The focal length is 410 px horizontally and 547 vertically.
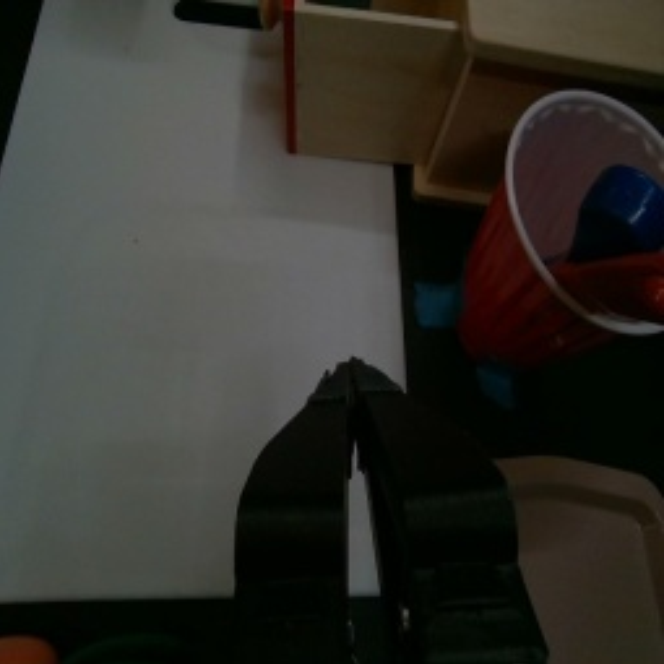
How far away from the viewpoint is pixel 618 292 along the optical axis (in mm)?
137

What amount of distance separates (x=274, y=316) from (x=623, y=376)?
24.2 cm

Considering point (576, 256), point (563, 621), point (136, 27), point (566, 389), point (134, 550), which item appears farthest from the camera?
point (136, 27)

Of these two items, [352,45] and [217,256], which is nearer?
[352,45]

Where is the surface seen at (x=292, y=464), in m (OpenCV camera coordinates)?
(-0.008, 0.020, 0.084)

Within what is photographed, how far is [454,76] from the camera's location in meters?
0.236

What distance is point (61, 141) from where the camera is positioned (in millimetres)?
268

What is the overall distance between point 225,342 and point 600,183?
0.192m

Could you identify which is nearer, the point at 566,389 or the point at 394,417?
the point at 394,417

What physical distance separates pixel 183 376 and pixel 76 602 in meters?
0.096

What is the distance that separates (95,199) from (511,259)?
0.248m

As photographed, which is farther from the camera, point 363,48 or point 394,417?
point 363,48

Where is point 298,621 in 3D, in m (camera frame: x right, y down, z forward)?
(-0.006, 0.036, 0.068)

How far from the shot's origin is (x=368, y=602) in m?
0.213

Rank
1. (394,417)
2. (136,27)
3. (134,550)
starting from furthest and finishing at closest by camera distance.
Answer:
(136,27) > (134,550) > (394,417)

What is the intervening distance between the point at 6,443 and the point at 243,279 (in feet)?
0.461

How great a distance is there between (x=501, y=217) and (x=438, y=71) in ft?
0.285

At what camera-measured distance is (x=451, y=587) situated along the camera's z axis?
7.1cm

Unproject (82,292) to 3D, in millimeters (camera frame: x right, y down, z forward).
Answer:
(-148, -17, 240)

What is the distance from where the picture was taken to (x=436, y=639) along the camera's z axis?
2.60 inches

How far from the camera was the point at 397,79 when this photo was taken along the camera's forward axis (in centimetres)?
24.0

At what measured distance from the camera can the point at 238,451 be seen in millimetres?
226

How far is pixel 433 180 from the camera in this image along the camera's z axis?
290mm
